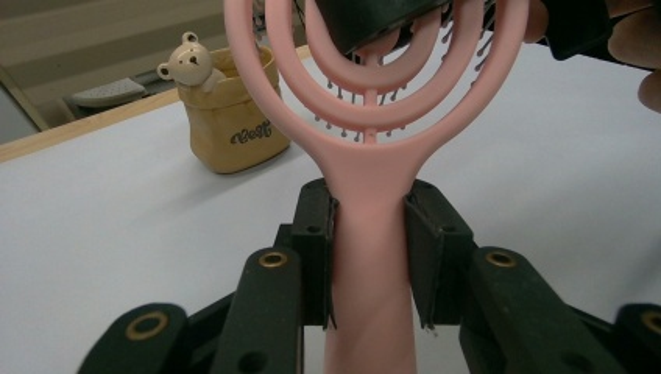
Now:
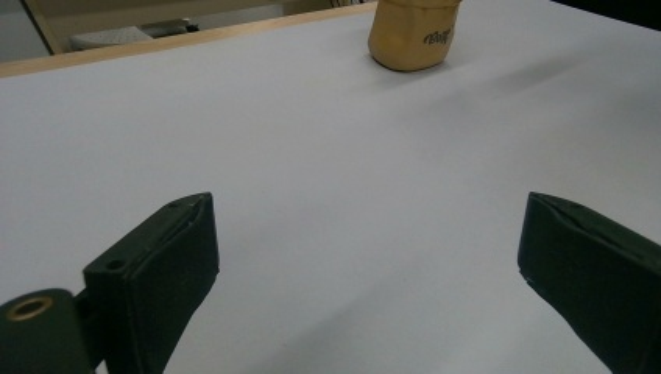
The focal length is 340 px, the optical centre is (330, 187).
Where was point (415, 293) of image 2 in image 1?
out of view
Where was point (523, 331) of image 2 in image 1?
out of view
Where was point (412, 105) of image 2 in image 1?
[204, 233]
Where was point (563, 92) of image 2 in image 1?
hidden
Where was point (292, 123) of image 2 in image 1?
[37, 284]
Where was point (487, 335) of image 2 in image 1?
out of view
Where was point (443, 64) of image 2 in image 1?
[283, 155]
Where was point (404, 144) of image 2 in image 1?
hidden
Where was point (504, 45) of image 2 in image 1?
hidden
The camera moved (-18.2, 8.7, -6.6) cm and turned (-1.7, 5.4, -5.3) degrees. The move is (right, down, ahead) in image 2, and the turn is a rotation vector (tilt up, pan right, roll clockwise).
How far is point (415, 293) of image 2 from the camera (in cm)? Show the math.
In image 1: out of view, so can't triangulate
Depth by eye ≈ 16.2 cm
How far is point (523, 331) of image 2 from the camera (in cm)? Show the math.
In image 1: out of view, so can't triangulate
Depth by eye ≈ 15.1 cm
